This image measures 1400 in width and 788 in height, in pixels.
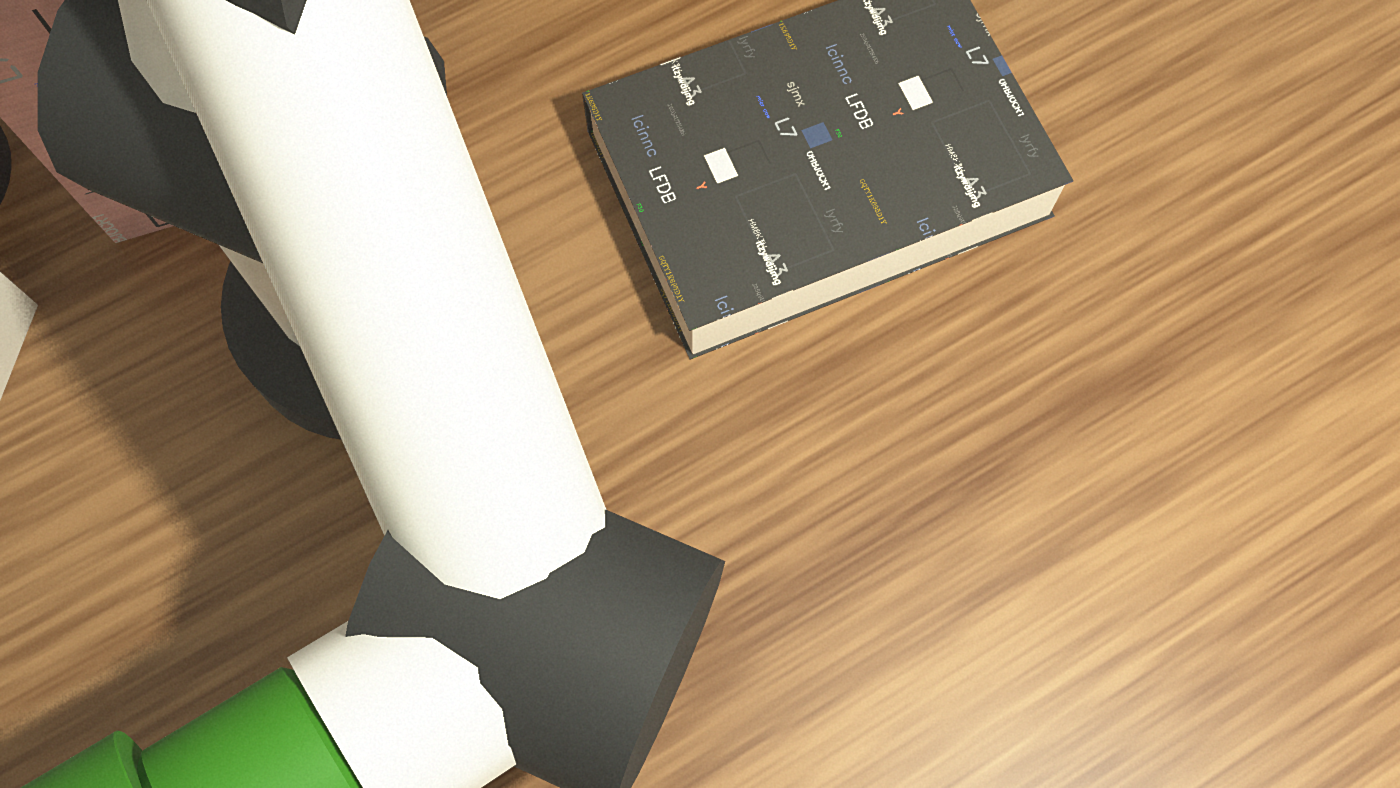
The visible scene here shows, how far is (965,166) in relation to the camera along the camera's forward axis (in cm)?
58.9

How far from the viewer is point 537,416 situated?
400mm

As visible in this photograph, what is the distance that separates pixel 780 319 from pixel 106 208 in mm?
290

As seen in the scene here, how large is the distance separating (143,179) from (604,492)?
0.759ft

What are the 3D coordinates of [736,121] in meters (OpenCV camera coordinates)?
(0.016, -0.117, 0.596)

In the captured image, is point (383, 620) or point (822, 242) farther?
point (822, 242)

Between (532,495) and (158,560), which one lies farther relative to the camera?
(158,560)

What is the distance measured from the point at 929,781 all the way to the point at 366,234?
12.31 inches

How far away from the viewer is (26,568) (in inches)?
22.23

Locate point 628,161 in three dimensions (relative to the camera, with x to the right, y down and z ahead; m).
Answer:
(-0.030, -0.099, 0.589)

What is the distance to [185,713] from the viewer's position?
546 millimetres

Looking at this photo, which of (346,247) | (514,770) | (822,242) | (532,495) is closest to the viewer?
(346,247)

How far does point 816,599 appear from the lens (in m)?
0.56

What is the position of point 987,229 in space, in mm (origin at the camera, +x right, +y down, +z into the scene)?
(125, -72, 603)

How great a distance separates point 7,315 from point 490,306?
0.30m

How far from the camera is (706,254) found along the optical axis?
1.886 ft

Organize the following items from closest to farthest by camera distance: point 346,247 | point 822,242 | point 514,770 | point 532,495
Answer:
point 346,247 < point 532,495 < point 514,770 < point 822,242

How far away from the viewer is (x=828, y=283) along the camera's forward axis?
1.916ft

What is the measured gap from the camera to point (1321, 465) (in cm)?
58.1

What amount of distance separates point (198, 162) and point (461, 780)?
19.6 centimetres

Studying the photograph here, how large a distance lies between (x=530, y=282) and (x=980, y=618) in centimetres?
23.9

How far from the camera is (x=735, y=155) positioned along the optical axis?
0.59 m
